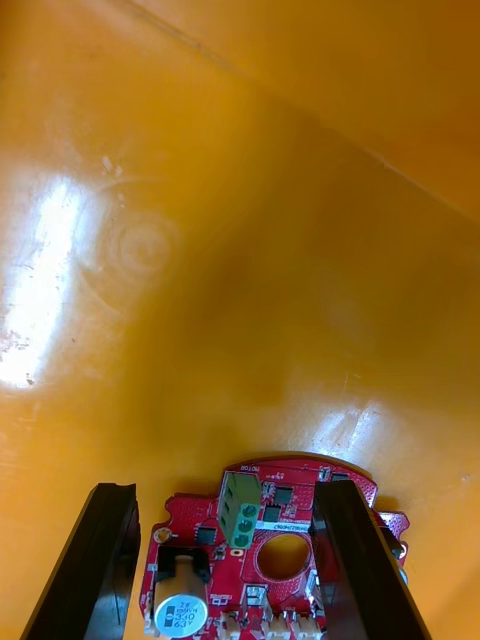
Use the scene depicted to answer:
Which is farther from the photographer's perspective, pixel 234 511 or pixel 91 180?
pixel 234 511

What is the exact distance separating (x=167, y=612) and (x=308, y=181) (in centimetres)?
12.5

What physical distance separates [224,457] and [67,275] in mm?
73

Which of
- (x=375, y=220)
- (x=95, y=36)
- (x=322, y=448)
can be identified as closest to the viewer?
(x=95, y=36)

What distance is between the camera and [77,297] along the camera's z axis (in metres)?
0.103

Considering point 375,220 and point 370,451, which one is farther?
point 370,451

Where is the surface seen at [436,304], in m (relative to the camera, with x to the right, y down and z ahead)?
(0.060, -0.002, 0.115)

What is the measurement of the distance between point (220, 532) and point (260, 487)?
0.077ft

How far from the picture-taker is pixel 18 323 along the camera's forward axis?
10.4 centimetres

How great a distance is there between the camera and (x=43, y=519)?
12.8cm

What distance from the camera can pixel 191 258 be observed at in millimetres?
103

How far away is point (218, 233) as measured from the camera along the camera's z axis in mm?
101

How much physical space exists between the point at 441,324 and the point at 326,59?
0.079 m

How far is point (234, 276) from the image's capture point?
106mm

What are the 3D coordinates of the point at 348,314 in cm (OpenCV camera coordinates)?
(3.4, 0.1, 11.3)

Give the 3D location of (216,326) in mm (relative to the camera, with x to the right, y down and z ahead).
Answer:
(-4, 4, 110)

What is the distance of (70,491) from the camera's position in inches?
4.92

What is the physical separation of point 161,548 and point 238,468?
0.120 ft

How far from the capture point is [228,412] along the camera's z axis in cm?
12.0

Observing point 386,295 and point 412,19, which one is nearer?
point 412,19

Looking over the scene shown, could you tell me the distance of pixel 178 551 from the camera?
0.127 meters

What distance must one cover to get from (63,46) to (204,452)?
11.3 cm

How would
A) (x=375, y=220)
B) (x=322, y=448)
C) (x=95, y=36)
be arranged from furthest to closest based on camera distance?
(x=322, y=448) > (x=375, y=220) > (x=95, y=36)
